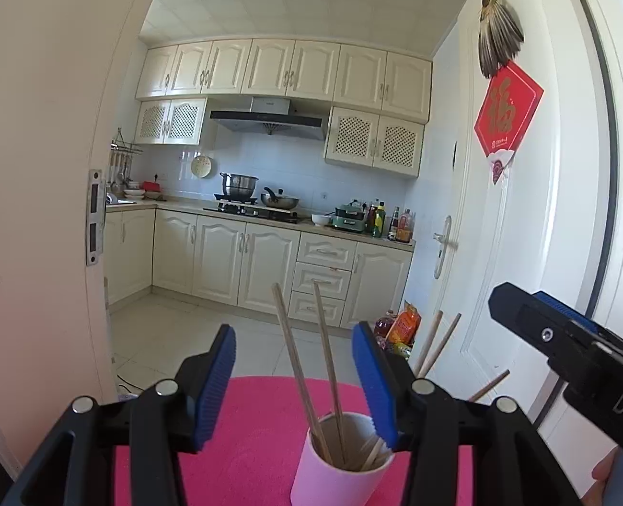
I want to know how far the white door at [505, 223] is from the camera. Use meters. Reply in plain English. The picture puts the white door at [505, 223] at a depth of 0.63 m.
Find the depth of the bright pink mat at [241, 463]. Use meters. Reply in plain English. Measured from the camera, the bright pink mat at [241, 463] is 0.27 m away.
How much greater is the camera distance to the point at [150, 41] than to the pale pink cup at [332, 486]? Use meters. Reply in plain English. The distance from the camera to the point at [150, 41] exceeds that to the pale pink cup at [332, 486] by 1.76 m.
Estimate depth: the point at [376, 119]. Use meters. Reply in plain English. The estimated depth of the point at [376, 119] from the camera is 2.11 m.
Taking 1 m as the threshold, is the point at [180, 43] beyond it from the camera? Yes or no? Yes.
